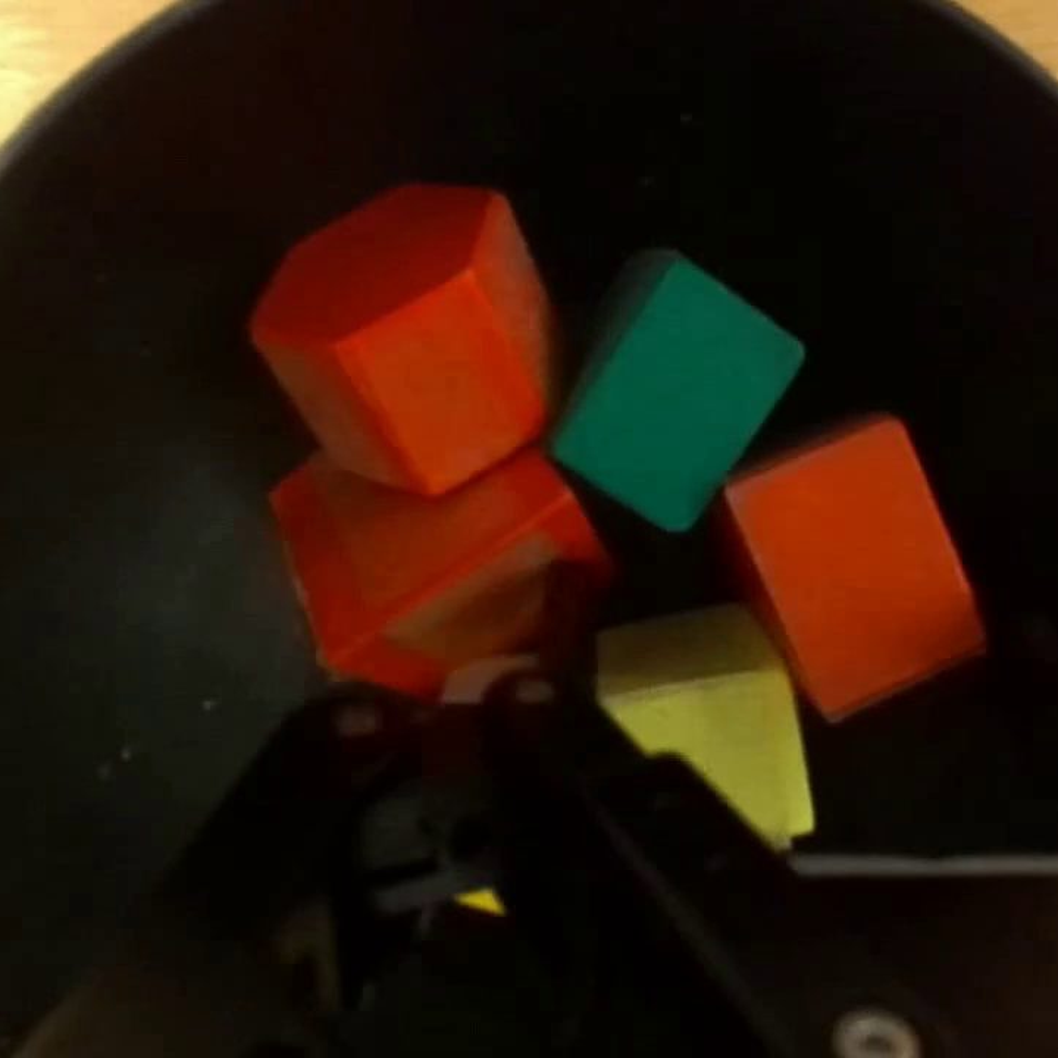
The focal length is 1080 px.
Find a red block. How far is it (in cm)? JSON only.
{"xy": [404, 306], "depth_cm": 13.7}
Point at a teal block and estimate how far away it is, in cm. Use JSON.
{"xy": [691, 365], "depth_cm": 15.1}
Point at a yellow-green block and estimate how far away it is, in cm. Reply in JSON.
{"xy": [691, 670], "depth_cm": 15.6}
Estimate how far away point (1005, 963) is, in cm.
8.6
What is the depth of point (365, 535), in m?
0.156
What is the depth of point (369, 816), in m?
0.107
